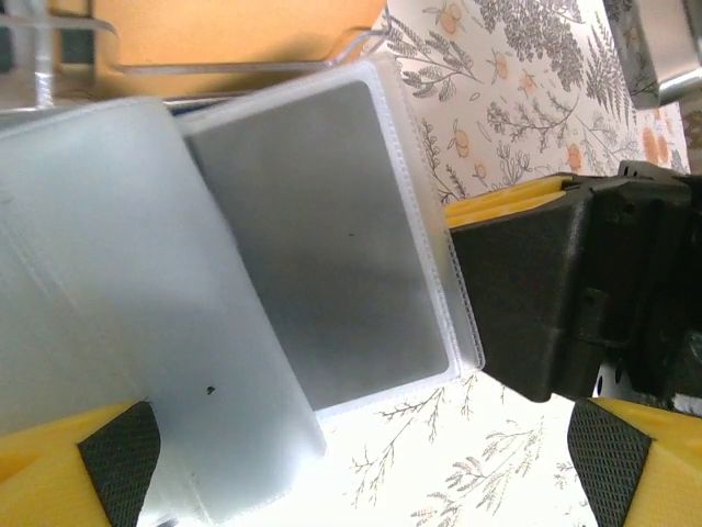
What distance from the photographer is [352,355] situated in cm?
12.2

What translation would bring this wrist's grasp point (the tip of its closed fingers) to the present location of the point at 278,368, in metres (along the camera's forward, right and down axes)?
(0.020, -0.022, -0.007)

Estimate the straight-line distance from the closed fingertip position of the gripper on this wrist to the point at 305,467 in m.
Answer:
0.037

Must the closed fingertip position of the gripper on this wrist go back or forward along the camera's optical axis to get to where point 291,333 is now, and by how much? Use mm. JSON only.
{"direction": "forward", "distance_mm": 26}

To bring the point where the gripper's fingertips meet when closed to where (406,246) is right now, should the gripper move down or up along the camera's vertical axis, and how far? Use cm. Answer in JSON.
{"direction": "up", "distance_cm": 3.9}

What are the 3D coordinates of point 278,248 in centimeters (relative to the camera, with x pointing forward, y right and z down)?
(11.5, -2.1, -0.4)

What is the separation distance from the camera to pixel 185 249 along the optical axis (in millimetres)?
100

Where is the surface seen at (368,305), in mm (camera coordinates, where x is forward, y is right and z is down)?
(119, 4, 12)

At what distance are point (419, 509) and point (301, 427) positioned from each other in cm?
8.4

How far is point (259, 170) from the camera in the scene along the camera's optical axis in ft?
0.368

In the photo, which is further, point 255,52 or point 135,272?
point 255,52

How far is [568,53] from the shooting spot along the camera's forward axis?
0.305 m

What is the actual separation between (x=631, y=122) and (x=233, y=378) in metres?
0.414

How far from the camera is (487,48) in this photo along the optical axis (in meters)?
0.235

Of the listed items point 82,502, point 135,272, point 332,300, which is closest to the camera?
point 82,502

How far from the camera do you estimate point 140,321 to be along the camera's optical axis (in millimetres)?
99

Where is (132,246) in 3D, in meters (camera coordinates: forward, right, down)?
(0.096, -0.050, -0.004)

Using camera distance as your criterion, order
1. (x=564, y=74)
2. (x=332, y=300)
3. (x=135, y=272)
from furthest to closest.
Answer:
(x=564, y=74), (x=332, y=300), (x=135, y=272)

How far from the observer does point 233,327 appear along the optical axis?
0.348ft

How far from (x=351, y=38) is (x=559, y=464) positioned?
0.793 feet

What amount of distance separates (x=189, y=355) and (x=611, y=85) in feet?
1.298

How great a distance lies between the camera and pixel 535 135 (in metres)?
0.260

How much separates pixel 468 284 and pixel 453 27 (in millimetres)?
158

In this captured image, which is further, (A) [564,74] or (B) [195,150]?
(A) [564,74]

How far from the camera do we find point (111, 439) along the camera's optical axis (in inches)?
3.10

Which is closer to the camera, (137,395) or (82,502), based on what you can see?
(82,502)

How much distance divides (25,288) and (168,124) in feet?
0.157
